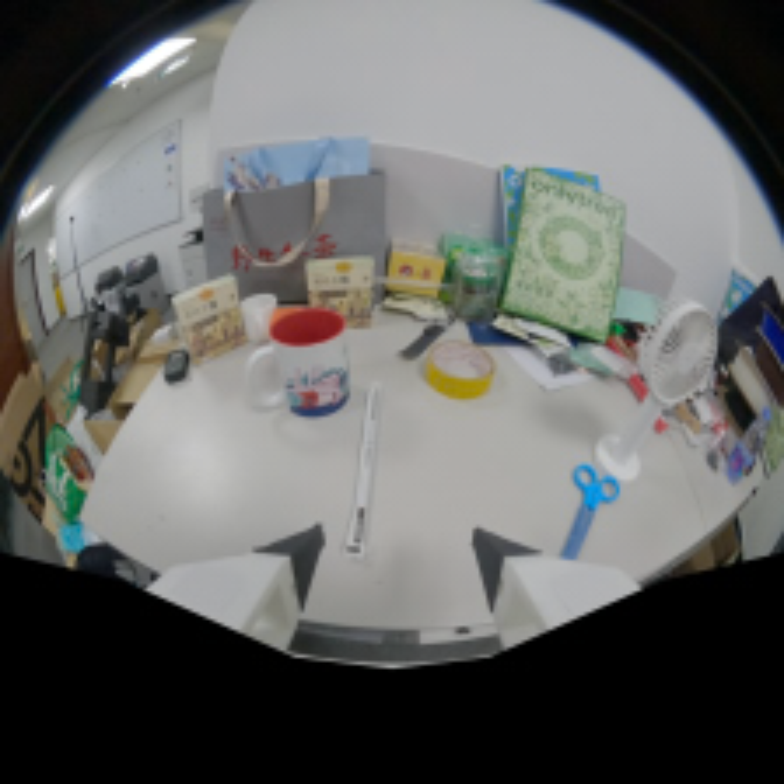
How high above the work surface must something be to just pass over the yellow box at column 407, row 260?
It reaches 4.2 inches.

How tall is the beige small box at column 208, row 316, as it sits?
It's 4.1 inches tall.

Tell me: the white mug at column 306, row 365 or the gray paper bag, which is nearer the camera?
The white mug is closer.

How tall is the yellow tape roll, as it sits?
I'd say 1.2 inches.

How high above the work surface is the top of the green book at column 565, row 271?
Its top is 10.8 inches up.

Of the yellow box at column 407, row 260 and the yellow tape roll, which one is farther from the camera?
The yellow box, by depth.

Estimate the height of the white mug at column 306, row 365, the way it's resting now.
It's 3.6 inches tall.

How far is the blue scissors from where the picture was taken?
Estimated at 9.8 inches.

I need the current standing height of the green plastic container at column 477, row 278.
It stands 4.4 inches high.

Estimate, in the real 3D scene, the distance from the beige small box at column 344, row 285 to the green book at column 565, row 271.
14.3 inches

